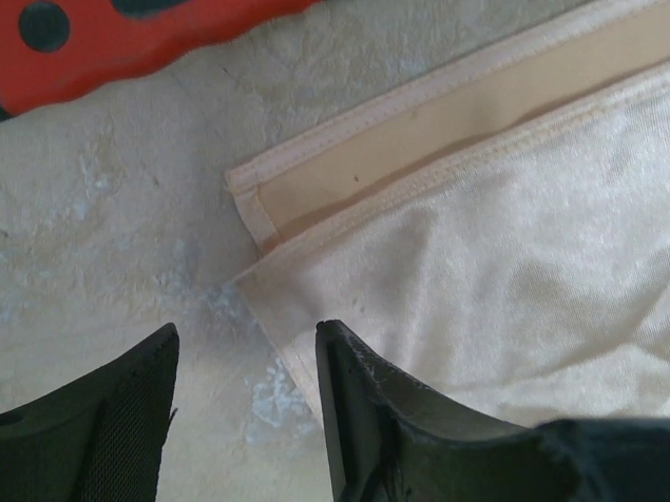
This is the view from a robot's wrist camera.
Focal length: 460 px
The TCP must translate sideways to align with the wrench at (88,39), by 4 centimetres left.
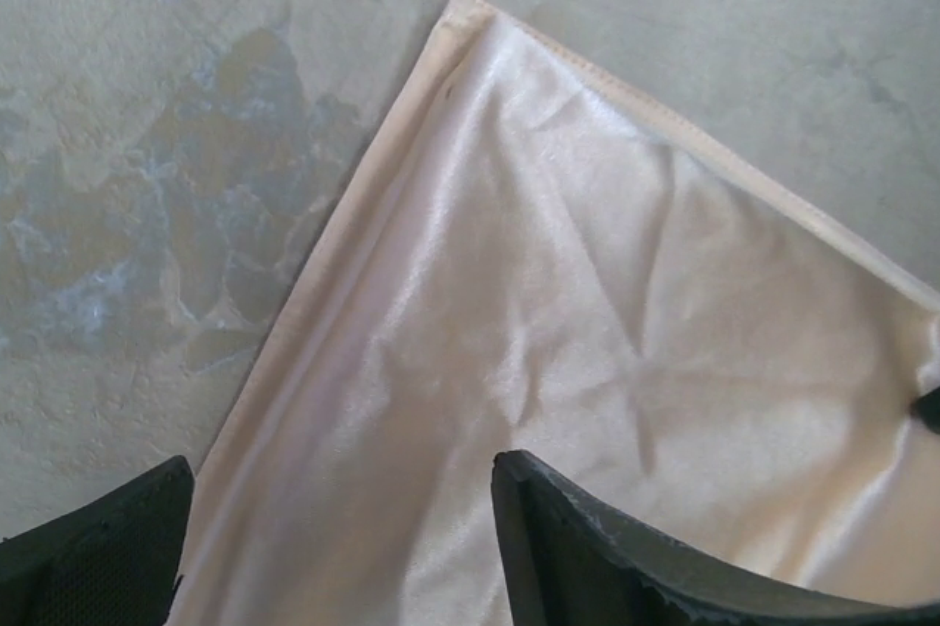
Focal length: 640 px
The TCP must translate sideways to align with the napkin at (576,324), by 7 centimetres right.
